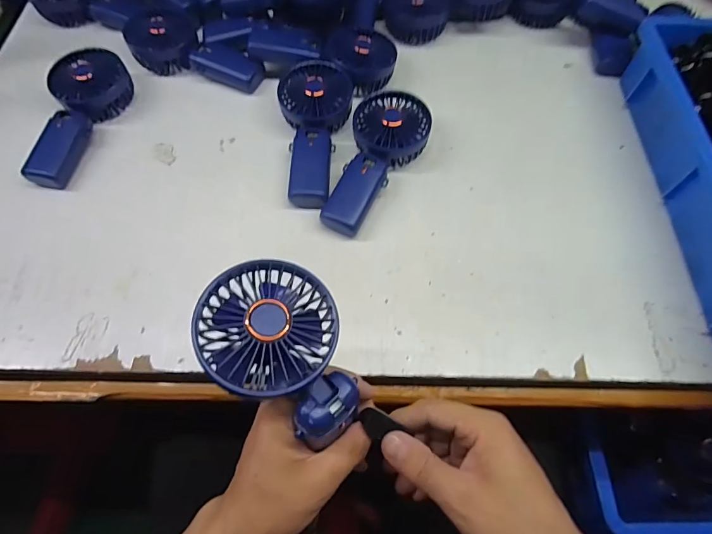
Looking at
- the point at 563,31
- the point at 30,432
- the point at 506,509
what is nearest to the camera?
the point at 506,509

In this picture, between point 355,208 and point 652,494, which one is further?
point 652,494

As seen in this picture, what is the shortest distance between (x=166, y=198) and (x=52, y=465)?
707 mm

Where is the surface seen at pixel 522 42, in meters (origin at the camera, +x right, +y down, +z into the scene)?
(0.244, -0.328, 0.595)

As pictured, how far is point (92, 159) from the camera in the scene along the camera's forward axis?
484 millimetres

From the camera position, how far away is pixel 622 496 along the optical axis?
0.523 m

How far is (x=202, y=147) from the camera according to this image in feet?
1.625

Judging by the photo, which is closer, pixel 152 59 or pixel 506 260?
pixel 506 260

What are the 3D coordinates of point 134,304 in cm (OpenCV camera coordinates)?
(-21.9, 3.7, 40.2)

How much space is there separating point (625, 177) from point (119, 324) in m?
0.578

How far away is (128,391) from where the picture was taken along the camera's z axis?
396 millimetres

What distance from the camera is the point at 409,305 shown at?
0.403 meters

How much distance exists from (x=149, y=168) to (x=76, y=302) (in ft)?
0.563

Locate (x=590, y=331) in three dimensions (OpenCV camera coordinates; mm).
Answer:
(227, 62, 394)

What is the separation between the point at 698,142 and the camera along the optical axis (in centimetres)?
40.8

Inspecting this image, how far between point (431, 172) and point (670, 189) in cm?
25.7

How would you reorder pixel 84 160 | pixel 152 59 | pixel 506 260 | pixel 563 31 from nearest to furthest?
pixel 506 260
pixel 84 160
pixel 152 59
pixel 563 31

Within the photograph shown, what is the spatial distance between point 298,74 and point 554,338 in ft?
1.346

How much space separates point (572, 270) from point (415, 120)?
234 millimetres

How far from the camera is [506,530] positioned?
0.768ft

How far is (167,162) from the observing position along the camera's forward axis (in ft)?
1.591

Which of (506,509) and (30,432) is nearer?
(506,509)

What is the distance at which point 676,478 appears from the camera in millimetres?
507
